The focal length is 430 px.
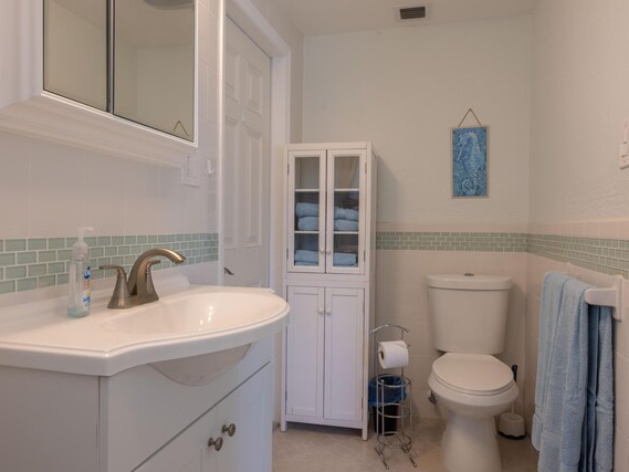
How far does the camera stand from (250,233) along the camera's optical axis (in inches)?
87.6

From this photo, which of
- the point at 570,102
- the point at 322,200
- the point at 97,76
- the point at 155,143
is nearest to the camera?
the point at 97,76

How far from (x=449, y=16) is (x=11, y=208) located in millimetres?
2473

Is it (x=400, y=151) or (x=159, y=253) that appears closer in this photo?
(x=159, y=253)

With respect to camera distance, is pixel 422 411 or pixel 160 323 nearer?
pixel 160 323

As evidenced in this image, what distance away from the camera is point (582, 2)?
1.68 meters

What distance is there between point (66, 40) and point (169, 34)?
0.44 m

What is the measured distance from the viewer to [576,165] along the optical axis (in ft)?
5.68

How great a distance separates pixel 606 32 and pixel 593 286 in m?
0.85

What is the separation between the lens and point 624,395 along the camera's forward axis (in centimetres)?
124

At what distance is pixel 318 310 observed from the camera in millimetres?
2367

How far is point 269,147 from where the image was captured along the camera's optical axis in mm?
2478

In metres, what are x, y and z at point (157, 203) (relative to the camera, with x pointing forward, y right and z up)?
(1.35, -0.49, 0.10)

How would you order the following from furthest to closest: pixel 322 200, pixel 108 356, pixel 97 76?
pixel 322 200, pixel 97 76, pixel 108 356

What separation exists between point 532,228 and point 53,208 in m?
2.32

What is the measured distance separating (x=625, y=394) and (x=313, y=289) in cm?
146

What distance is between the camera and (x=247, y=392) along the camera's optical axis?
3.88ft

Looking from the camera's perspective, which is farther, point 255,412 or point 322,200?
point 322,200

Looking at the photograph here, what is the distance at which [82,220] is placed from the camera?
1069 mm

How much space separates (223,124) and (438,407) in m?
2.05

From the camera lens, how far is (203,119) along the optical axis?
5.29ft

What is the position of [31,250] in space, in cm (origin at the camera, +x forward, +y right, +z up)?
(94, -61, -3)

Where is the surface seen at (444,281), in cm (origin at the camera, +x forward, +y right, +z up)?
(235, 71, -25)
